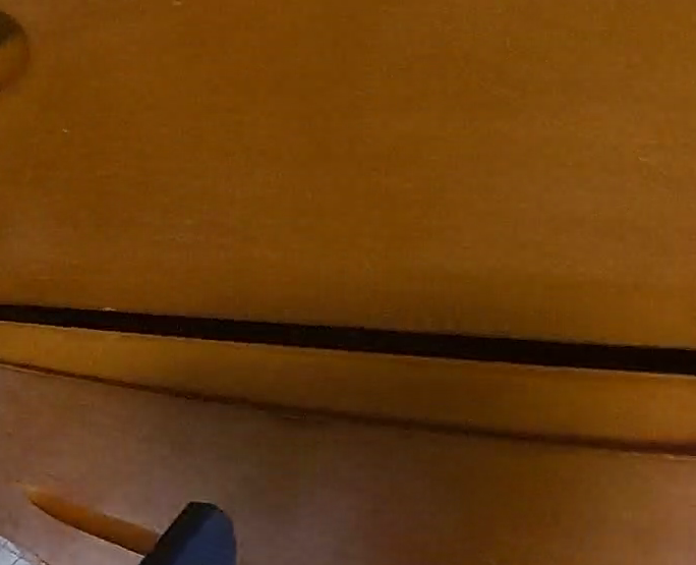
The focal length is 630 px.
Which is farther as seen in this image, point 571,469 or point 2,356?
point 2,356

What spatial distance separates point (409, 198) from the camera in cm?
10.5

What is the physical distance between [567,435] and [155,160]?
0.321ft

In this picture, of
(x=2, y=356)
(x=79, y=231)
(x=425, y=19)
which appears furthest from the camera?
(x=2, y=356)

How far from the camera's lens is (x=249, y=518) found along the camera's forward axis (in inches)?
6.39

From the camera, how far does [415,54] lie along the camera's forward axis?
0.296 ft

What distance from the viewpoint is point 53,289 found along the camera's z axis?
0.17 m

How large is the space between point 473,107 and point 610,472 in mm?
70

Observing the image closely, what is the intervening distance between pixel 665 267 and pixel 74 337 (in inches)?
5.81

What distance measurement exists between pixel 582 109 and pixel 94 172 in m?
0.11

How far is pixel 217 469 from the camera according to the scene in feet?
0.51

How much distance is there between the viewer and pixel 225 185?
12.1 cm

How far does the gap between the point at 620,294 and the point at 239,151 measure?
0.07m

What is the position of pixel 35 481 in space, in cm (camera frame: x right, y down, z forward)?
(-13.2, 7.6, 22.5)

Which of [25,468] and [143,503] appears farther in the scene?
[25,468]

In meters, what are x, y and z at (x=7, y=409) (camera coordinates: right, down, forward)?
(-0.123, 0.041, 0.196)

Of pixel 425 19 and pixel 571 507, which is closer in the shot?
pixel 425 19

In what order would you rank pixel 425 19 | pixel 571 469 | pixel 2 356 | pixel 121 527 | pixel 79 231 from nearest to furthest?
pixel 425 19 → pixel 571 469 → pixel 79 231 → pixel 2 356 → pixel 121 527

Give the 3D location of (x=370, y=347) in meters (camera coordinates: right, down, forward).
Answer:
(0.005, 0.013, 0.126)

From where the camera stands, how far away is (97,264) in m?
0.15

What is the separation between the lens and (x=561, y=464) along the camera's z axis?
0.11 m

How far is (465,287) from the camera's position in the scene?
0.11m
